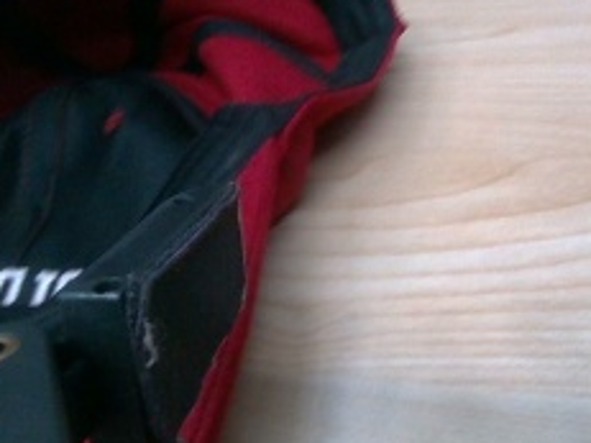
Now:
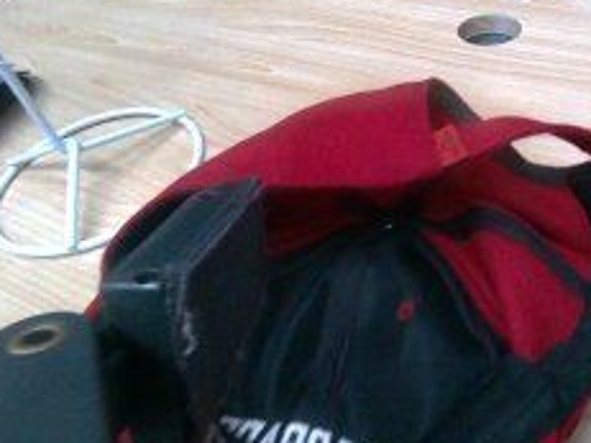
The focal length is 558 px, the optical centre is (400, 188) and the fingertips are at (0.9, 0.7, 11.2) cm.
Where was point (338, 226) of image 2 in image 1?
[33, 89]
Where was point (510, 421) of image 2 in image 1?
[224, 155]
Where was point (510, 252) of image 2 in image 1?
[236, 47]
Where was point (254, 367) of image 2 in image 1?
out of view
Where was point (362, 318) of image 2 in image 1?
[68, 155]
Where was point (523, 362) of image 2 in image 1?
[245, 106]
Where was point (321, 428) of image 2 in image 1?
[11, 268]
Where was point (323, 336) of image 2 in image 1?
[20, 187]
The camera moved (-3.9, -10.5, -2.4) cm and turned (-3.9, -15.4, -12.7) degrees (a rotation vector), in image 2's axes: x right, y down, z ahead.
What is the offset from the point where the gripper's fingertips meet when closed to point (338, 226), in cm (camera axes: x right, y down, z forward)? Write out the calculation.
Match in image 1: (33, 89)
Lens distortion: small
Corrected for the turn = (33, 89) rotated by (3.9, 15.4, 12.7) degrees = (244, 8)
Shift in y = 8 - 226 = -218 px
Pixels from centre = 8 - 188 = -180 px
Depth = (focal length * move down - pixels from centre * move ahead) / shift = (558 * (-10.5) - (-180) * (-2.4)) / (-218) = (-5859 - 432) / (-218) = -6291 / (-218) = 28.9 cm
Right of the camera = (x - centre x) * depth / focal length = (338 - 400) * 28.9 / 558 = -3.2 cm
Down from the camera = (y - centre y) * depth / focal length = (226 - 188) * 28.9 / 558 = 2.0 cm
Offset = (right, down, depth) - fingertips = (-3.2, 2.0, 28.9) - (0.9, 0.7, 11.2) = (-4.1, 1.3, 17.7) cm
Between the fingers? no
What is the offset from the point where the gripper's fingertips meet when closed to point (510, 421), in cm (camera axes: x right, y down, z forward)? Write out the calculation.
Match in image 1: (224, 155)
Lens distortion: small
Corrected for the turn = (224, 155) rotated by (3.9, 15.4, 12.7) degrees = (393, 99)
Shift in y = 99 - 421 = -322 px
Pixels from centre = 99 - 188 = -89 px
Depth = (focal length * move down - pixels from centre * move ahead) / shift = (558 * (-10.5) - (-89) * (-2.4)) / (-322) = (-5859 - 213.6) / (-322) = -6072.6 / (-322) = 18.9 cm
Right of the camera = (x - centre x) * depth / focal length = (510 - 400) * 18.9 / 558 = 3.7 cm
Down from the camera = (y - centre y) * depth / focal length = (421 - 188) * 18.9 / 558 = 7.9 cm
Offset = (right, down, depth) - fingertips = (3.7, 7.9, 18.9) - (0.9, 0.7, 11.2) = (2.8, 7.2, 7.7) cm
Between the fingers? no
